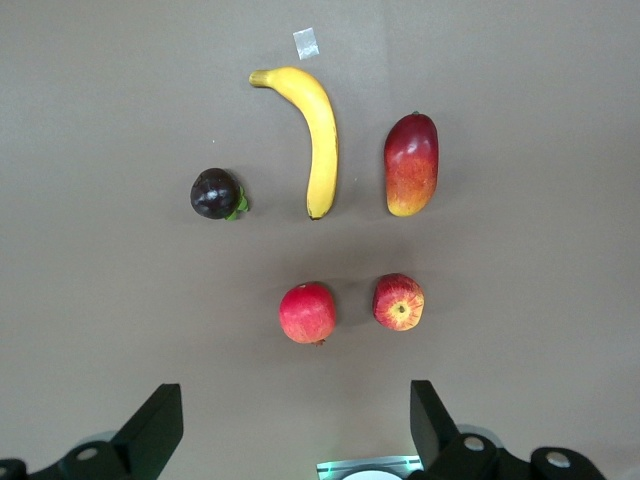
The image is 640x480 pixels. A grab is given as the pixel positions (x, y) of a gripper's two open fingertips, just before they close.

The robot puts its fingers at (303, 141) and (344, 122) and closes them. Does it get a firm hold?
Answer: Yes

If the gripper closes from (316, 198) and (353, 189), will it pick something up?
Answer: No

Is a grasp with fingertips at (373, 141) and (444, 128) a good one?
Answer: Yes

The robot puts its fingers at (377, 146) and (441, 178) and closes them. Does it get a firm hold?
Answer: Yes

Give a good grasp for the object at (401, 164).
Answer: [[375, 166], [443, 162]]

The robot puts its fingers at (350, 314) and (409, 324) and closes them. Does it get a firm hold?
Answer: No

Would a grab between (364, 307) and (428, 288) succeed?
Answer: Yes

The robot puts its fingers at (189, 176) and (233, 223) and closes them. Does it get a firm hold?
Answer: Yes

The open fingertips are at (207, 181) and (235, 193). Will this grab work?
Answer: No

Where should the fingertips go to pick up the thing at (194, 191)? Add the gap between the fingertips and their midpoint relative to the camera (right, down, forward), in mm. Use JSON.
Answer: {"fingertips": [[195, 167], [239, 220]], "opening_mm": 83, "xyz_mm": [-130, -62, 481]}

